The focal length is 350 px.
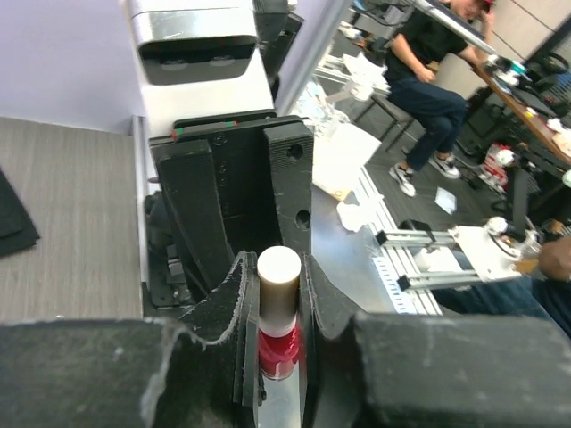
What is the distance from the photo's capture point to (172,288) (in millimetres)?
505

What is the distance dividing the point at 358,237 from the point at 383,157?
218.1cm

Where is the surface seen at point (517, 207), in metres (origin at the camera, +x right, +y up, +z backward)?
(0.688, 0.026, -1.034)

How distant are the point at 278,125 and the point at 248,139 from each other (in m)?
0.01

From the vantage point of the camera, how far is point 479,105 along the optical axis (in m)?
3.39

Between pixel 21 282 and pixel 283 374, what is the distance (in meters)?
0.43

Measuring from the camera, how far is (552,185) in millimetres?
2711

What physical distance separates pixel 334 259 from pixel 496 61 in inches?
104.64

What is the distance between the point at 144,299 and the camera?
48.6 centimetres

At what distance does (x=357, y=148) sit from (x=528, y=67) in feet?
11.70

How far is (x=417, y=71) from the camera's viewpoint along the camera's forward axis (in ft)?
7.04

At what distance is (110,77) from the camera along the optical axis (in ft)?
2.03

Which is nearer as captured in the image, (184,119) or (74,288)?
(184,119)

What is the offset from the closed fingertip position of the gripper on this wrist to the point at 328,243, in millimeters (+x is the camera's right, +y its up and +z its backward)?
(90, -39, -568)

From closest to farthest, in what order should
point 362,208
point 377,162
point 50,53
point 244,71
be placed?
point 244,71 < point 50,53 < point 362,208 < point 377,162

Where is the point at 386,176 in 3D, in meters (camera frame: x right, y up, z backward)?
(0.758, 0.301, -2.643)

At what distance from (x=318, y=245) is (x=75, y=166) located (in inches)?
17.82

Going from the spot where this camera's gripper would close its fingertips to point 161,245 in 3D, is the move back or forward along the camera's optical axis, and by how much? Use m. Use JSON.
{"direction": "forward", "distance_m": 0.358}

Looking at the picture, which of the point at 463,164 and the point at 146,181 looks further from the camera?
the point at 463,164

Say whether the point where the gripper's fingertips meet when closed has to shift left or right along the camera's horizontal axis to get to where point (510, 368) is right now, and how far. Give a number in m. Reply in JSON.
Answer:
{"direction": "right", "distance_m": 0.024}

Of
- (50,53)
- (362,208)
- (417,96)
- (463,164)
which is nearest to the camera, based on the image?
(50,53)

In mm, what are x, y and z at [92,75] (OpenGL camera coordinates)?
(-340, 246, -607)

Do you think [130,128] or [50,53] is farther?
[130,128]

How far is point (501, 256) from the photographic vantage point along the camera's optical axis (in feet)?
2.69

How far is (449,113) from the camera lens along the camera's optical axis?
211.0 centimetres

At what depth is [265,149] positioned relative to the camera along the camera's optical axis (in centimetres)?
15.9

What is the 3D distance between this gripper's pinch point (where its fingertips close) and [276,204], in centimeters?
2.6
